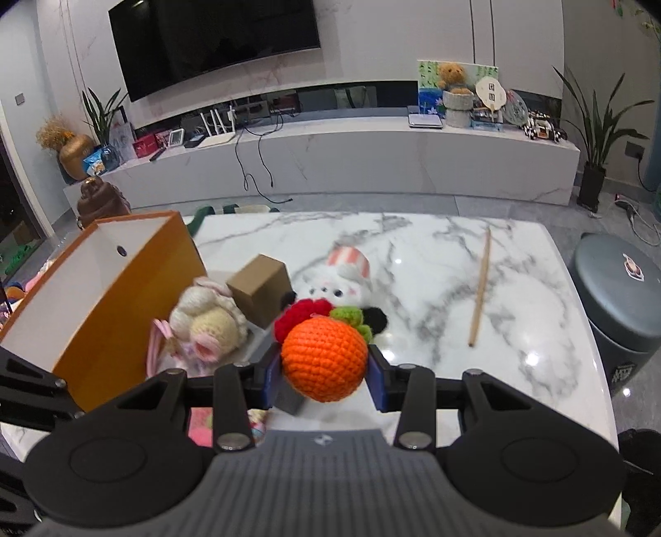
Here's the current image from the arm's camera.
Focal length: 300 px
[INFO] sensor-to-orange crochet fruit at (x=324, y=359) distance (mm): 116
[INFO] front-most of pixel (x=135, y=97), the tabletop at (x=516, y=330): tabletop at (x=516, y=330)
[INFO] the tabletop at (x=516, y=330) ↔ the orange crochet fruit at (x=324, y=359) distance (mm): 283
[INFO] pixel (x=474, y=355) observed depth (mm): 287
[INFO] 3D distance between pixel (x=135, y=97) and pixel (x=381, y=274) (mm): 1891
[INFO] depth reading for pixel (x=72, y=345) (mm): 215
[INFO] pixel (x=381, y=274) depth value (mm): 396
